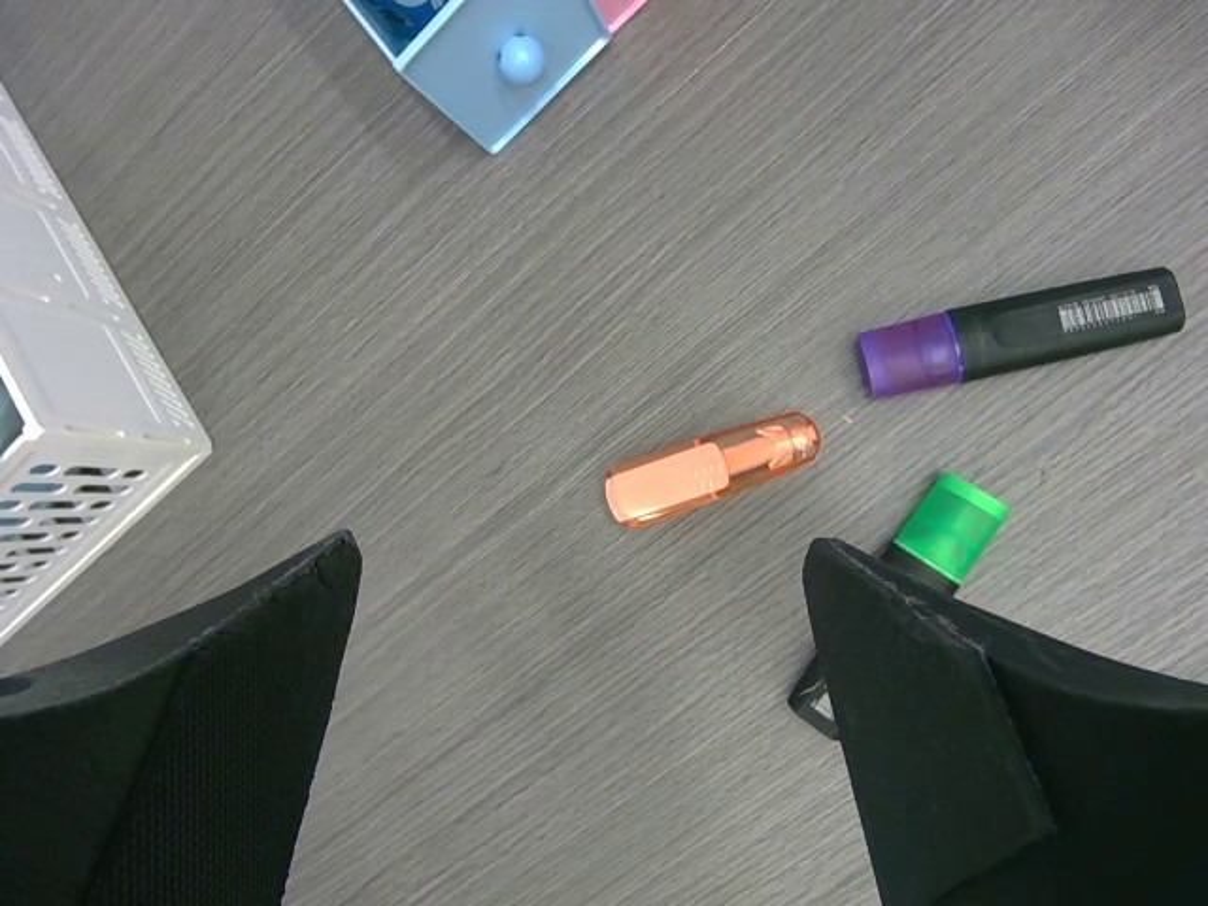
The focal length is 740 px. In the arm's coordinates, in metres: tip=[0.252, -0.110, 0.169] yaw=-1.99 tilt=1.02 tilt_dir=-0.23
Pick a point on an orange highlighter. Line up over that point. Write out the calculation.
Orange highlighter: pixel (652, 489)
Where the gripper would land: (705, 545)
Error right in the picture ≈ -0.017 m
Error up in the picture ≈ 0.022 m
Picture right, in the arm's axes = (cos(yaw), sin(yaw)) = (cos(-1.99), sin(-1.99)) = (-0.407, -0.913)
Picture up, in the arm's axes = (-sin(yaw), cos(yaw)) = (0.913, -0.407)
Move = error right × picture right + error up × picture up = -0.017 × (-0.407, -0.913) + 0.022 × (0.913, -0.407) = (0.027, 0.007) m
Goal = tip + move = (0.252, -0.110) + (0.027, 0.007) = (0.279, -0.103) m
Length of the move = √(0.027² + 0.007²) = 0.028 m
Lined up already (within 0.02 m)? 0.028 ≥ 0.02, so no
